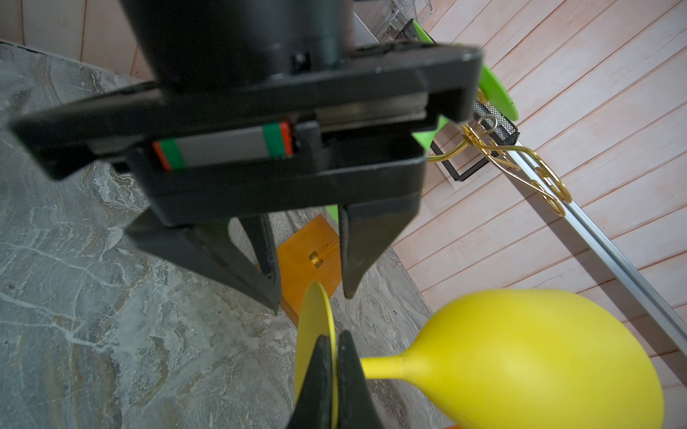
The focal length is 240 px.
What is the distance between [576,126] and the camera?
521 millimetres

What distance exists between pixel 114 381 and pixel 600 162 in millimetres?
856

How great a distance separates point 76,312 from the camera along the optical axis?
0.224 metres

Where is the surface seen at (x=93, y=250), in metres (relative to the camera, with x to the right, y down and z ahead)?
(-0.254, 0.039, 0.258)

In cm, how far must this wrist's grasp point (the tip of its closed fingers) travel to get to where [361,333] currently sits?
38.9

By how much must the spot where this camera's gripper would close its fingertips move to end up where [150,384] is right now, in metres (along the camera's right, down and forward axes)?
(-0.172, 0.104, 0.134)

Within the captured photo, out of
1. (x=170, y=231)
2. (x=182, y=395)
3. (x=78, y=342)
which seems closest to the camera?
(x=170, y=231)

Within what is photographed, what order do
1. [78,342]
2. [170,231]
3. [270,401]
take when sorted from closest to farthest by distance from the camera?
[170,231] < [78,342] < [270,401]

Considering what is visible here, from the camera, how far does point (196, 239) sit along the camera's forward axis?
8.0 cm

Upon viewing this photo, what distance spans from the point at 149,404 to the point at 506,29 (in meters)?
0.895

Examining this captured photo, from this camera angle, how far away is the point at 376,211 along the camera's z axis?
0.075m

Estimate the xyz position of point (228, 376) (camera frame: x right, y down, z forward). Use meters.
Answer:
(-0.116, 0.176, 0.275)

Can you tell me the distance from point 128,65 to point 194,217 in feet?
1.971

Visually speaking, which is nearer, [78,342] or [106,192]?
[78,342]

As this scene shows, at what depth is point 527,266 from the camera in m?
0.580

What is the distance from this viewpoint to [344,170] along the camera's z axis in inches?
2.56

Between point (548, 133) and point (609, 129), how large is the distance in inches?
3.71

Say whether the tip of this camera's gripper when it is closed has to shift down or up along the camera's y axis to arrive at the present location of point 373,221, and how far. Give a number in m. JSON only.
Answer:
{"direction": "up", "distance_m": 0.048}

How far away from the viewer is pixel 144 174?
0.205 ft

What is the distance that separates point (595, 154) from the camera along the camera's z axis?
0.509 m

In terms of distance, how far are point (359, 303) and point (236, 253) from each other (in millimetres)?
431

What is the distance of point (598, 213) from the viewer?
512mm

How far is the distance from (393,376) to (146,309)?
0.265 metres

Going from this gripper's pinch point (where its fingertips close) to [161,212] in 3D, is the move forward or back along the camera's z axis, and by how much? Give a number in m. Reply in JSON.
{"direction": "back", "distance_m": 0.026}

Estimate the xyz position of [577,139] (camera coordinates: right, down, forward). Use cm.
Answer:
(54.2, -14.6, 52.2)

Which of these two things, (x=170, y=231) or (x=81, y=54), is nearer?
(x=170, y=231)

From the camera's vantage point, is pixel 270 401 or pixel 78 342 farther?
pixel 270 401
